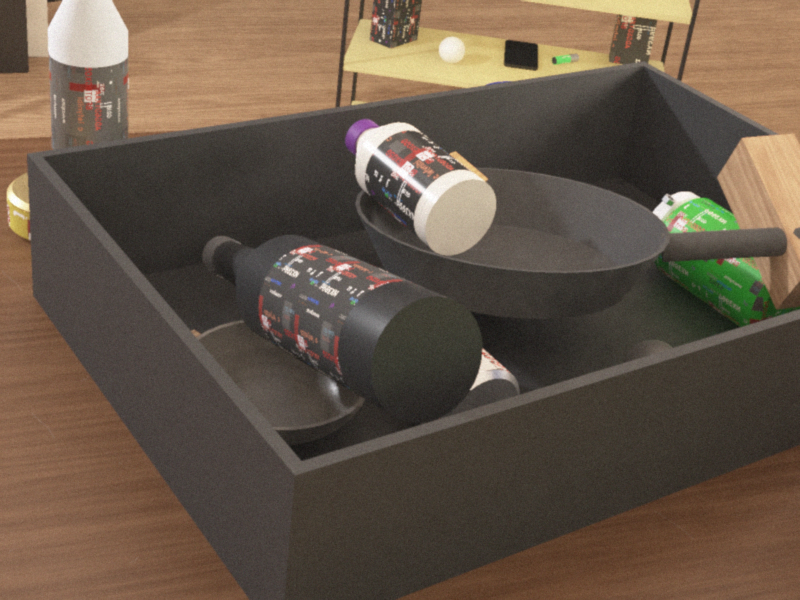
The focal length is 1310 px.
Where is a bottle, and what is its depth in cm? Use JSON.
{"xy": [421, 185], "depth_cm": 94.4}
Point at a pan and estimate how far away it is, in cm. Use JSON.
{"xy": [553, 241], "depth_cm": 107.4}
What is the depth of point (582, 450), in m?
0.796
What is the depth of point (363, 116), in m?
1.082
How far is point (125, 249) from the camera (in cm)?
101.8
